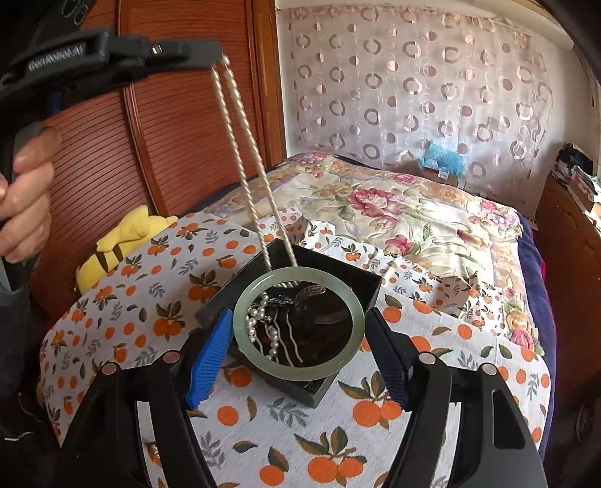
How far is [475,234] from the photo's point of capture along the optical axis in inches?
30.05

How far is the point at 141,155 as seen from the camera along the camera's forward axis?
0.670 m

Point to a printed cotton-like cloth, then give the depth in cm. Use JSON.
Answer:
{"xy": [262, 424], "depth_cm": 16.2}

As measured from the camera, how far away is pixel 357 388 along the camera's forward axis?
18.1 centimetres

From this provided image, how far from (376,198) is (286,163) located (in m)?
0.584

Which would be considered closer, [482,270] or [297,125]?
[482,270]

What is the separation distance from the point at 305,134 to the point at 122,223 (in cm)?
192.5

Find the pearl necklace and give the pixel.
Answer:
[255, 149]

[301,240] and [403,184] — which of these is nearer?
[301,240]

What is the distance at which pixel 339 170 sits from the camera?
124.5 centimetres

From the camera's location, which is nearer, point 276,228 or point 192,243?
point 192,243

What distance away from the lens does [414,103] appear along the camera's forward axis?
1.358m

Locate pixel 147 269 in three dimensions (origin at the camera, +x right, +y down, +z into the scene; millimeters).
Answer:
(-252, 27, 325)

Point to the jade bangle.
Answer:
[298, 323]

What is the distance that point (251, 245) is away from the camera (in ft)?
1.134

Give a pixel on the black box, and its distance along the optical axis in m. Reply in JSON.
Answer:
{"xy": [362, 287], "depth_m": 0.212}

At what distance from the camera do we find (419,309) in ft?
0.767

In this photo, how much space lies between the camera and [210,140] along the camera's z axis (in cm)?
93.6

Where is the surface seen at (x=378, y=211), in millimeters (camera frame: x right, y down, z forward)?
(332, -175, 917)

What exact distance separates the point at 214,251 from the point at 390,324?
0.882 ft

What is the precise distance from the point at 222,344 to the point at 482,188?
2.044 m
